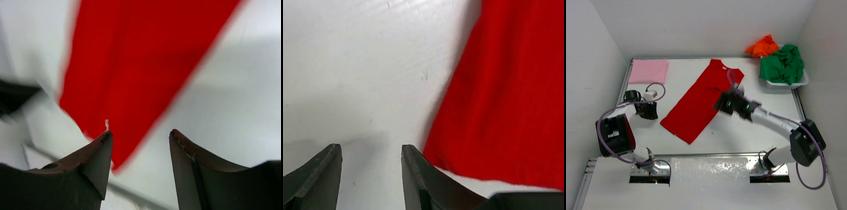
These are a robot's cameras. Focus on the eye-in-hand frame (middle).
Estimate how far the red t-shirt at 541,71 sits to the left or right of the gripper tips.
right by 10.0 cm
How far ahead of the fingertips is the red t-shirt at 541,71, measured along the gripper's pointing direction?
approx. 4.6 cm
